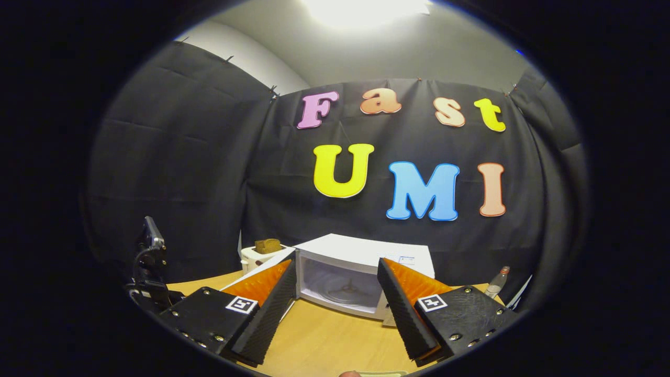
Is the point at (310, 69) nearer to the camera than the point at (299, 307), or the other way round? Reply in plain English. Depth-wise, of the point at (299, 307) and the point at (310, 69), the nearer is the point at (299, 307).
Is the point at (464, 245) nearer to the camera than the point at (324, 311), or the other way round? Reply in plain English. Depth-wise, of the point at (324, 311) and the point at (464, 245), the nearer is the point at (324, 311).
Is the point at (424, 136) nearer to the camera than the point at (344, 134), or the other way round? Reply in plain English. Depth-wise, of the point at (344, 134) and the point at (424, 136), the nearer is the point at (424, 136).
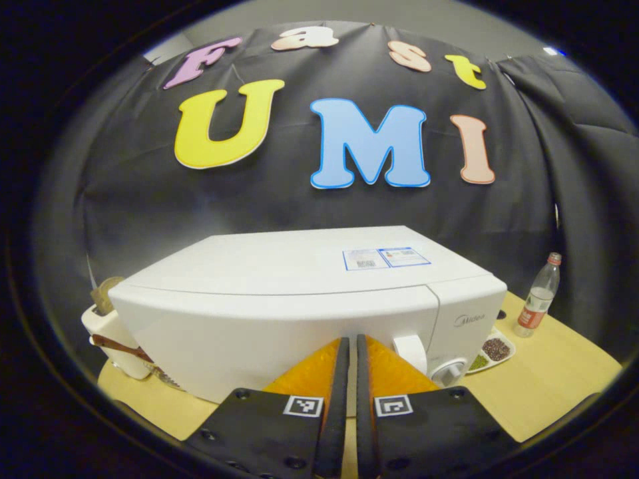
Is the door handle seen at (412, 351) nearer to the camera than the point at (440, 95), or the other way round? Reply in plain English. Depth-wise, of the point at (440, 95) and the door handle seen at (412, 351), the nearer is the door handle seen at (412, 351).
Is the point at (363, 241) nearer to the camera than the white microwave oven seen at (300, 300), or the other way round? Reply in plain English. Depth-wise, of the white microwave oven seen at (300, 300) and the point at (363, 241), the nearer is the white microwave oven seen at (300, 300).
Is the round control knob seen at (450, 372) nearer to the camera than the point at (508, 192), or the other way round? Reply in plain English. Depth-wise, of the point at (508, 192) and the round control knob seen at (450, 372), the nearer is the round control knob seen at (450, 372).
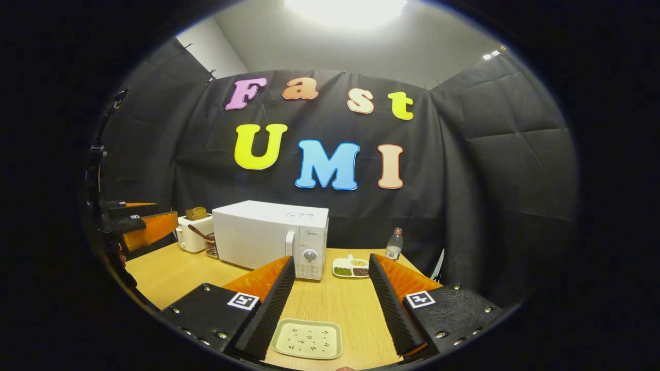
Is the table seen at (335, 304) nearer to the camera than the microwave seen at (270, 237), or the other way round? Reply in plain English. Depth-wise, of the microwave seen at (270, 237) and the table seen at (335, 304), the nearer is the table.
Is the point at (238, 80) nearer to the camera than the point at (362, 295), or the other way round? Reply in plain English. Depth-wise, of the point at (362, 295) and the point at (238, 80), the nearer is the point at (362, 295).
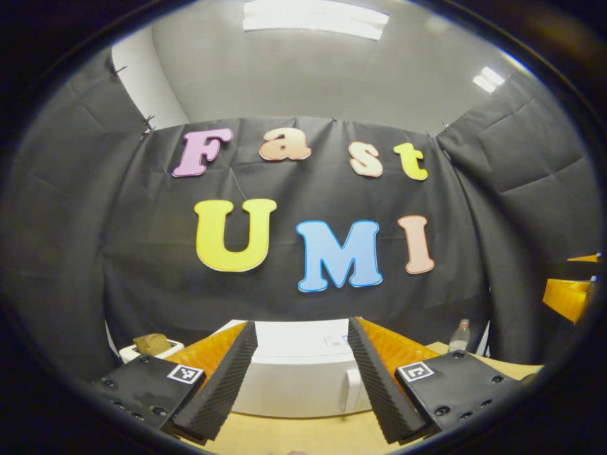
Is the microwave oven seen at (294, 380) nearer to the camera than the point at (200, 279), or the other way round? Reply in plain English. Depth-wise, of the point at (200, 279) and the microwave oven seen at (294, 380), the nearer is the microwave oven seen at (294, 380).
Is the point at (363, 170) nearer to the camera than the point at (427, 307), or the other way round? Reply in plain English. Depth-wise, of the point at (427, 307) and the point at (363, 170), the nearer is the point at (427, 307).
